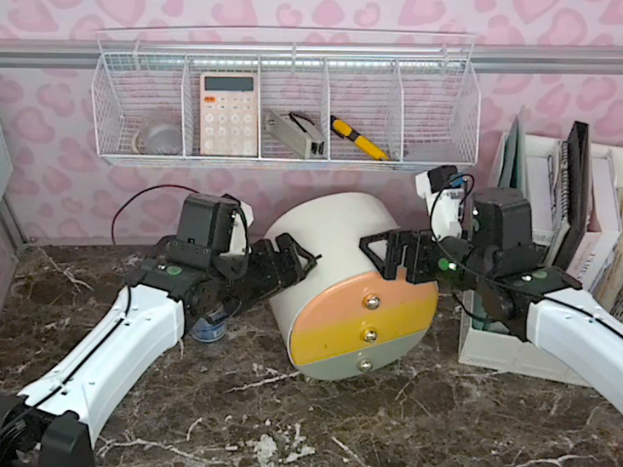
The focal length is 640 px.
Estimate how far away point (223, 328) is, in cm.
108.4
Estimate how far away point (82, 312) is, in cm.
113.1
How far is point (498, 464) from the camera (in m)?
0.937
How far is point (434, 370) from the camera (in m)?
1.046
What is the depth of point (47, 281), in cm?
117.5
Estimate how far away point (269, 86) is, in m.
0.994
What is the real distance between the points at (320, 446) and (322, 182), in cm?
49.1
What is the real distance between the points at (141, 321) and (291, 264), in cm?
24.7
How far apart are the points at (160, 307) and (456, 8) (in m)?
0.655
